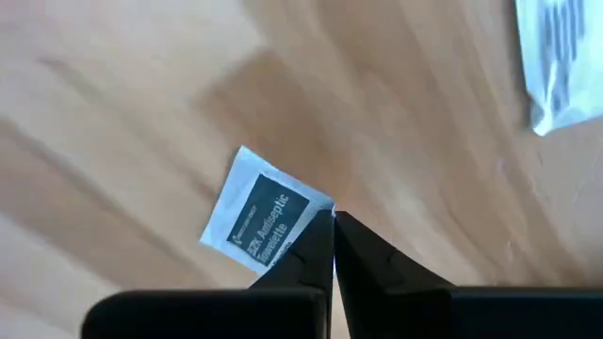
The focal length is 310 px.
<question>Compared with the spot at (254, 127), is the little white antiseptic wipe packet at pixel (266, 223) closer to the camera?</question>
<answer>no</answer>
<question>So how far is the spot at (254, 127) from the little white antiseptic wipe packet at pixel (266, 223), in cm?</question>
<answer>~4.2 centimeters</answer>
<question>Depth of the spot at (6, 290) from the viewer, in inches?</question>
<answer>~5.8 inches</answer>
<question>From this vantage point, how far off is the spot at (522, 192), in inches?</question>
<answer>~4.6 inches</answer>
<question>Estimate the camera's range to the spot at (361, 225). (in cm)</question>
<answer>~9.1 centimeters</answer>
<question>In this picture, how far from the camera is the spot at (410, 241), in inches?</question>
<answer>~5.1 inches</answer>
